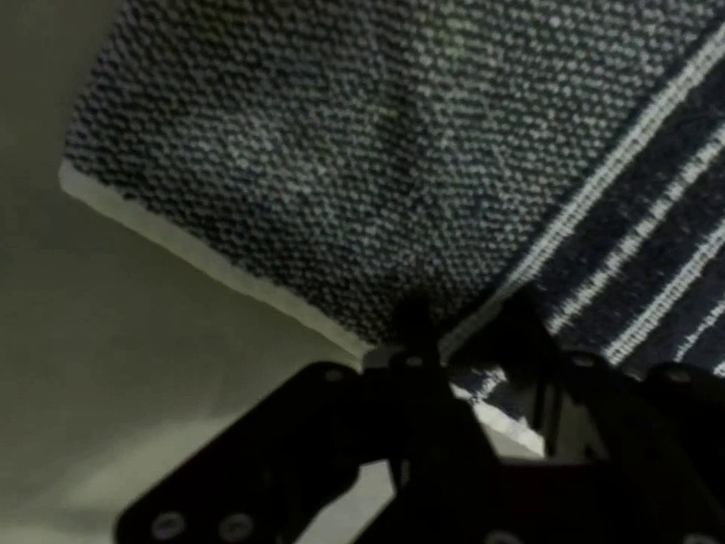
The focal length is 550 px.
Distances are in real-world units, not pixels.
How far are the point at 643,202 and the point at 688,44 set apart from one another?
42 mm

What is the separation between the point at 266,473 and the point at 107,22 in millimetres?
107

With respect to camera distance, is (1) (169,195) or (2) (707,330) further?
(2) (707,330)

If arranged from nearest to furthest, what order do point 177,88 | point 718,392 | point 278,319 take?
point 718,392 → point 177,88 → point 278,319

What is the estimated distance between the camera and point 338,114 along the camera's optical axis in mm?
143

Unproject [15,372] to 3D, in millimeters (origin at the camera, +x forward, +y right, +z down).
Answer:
(163, -101, 29)

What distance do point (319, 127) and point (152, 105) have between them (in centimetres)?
4.1

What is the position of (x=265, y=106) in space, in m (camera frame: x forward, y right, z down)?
(0.140, -0.024, -0.042)

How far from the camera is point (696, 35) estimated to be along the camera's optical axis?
140 mm

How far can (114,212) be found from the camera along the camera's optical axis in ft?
0.479

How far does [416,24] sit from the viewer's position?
0.136 metres

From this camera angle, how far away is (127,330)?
0.529 ft

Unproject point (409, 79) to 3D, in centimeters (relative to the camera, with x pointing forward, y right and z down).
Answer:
(14.1, 1.2, -4.9)

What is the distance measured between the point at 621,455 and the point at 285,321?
0.102 m

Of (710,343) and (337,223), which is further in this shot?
(710,343)

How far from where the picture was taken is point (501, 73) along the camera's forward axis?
14.3 centimetres

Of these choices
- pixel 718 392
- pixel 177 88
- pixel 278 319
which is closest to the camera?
pixel 718 392

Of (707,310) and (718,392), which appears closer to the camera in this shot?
(718,392)

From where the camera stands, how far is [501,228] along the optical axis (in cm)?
16.1

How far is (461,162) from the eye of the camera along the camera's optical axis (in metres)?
0.151

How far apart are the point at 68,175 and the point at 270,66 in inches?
2.28

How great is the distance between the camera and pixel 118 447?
179 millimetres

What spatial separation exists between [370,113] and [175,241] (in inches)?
2.46
